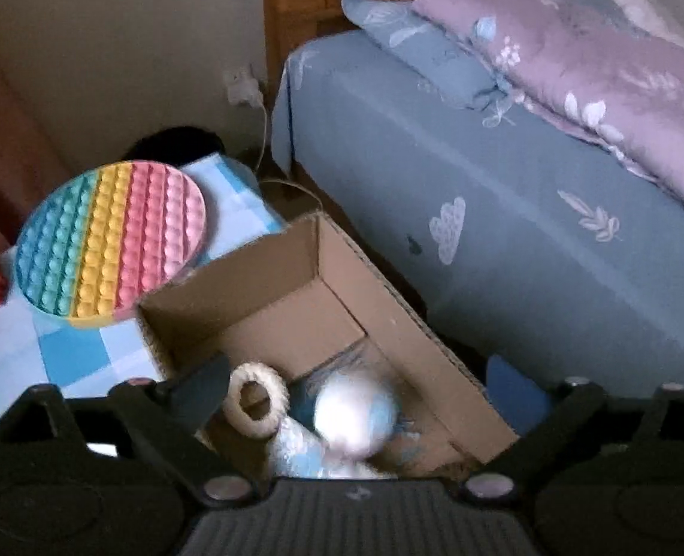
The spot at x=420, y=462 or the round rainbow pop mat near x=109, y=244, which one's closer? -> The spot at x=420, y=462.
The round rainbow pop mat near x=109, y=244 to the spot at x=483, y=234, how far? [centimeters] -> 50.5 cm.
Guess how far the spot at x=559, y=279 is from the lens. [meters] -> 0.549 m.
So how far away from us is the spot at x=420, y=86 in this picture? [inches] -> 30.1 in.
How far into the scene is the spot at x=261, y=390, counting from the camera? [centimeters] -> 26.6 cm.
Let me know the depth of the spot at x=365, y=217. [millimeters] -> 895 mm.
